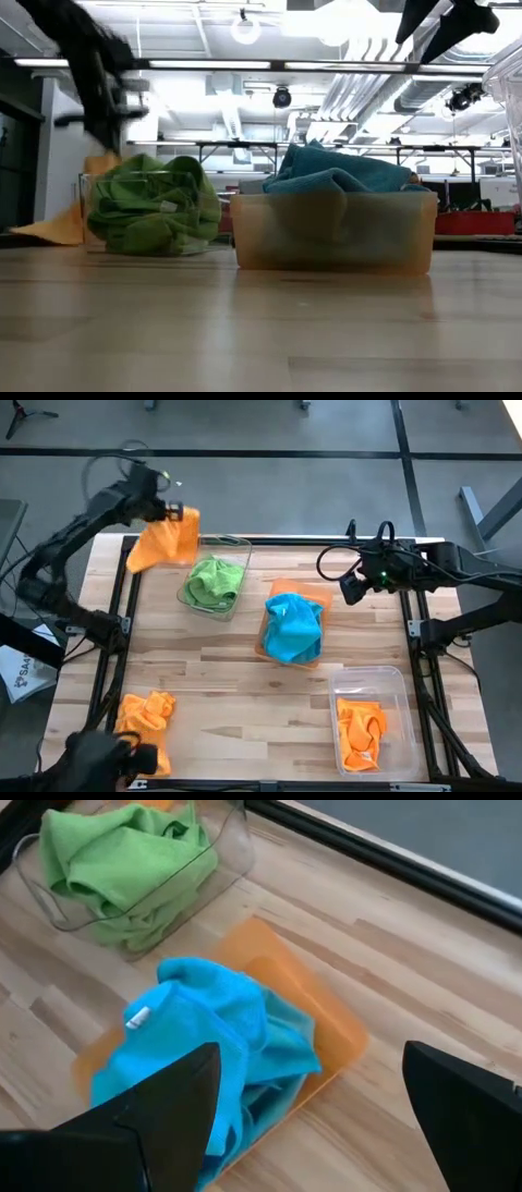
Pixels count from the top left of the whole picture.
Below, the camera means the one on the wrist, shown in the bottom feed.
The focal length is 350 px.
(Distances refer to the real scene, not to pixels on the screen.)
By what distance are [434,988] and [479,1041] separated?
72 mm

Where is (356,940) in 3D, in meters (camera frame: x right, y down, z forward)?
(0.116, -0.068, 0.421)

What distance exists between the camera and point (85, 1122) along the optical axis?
0.062 metres

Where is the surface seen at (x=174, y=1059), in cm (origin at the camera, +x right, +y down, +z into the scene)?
(-7.1, 5.3, 29.9)

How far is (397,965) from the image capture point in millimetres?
400

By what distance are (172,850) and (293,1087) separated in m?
0.294

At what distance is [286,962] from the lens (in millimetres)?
431

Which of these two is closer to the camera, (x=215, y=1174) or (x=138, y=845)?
(x=215, y=1174)

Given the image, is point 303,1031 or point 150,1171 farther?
point 303,1031

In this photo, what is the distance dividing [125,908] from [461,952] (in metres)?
0.378

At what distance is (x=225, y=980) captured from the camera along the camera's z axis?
12.54 inches

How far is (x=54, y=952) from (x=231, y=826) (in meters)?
0.311

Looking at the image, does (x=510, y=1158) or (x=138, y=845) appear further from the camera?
(x=138, y=845)

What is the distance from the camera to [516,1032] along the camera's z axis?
0.349 meters

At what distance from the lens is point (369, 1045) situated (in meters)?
0.378

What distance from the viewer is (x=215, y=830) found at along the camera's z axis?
524mm

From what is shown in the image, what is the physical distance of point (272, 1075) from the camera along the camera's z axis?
1.066 ft
